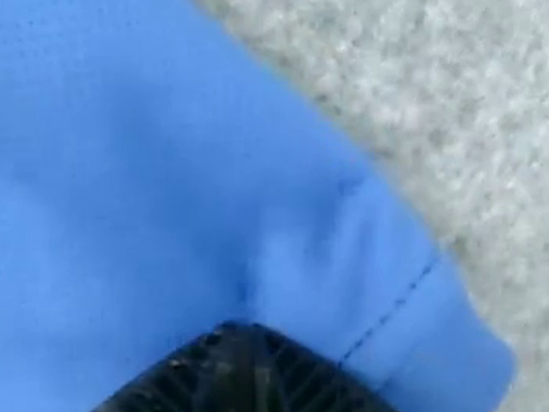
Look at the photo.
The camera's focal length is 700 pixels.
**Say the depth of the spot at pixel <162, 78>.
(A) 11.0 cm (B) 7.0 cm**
(A) 11.0 cm

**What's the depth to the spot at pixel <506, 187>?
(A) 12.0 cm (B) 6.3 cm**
(A) 12.0 cm

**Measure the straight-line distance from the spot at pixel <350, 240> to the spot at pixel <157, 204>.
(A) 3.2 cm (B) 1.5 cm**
(A) 3.2 cm

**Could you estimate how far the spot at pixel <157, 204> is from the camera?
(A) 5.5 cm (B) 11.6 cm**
(B) 11.6 cm

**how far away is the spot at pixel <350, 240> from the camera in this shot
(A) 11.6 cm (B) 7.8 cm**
(A) 11.6 cm

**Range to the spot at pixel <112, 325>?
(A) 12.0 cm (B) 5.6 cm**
(A) 12.0 cm

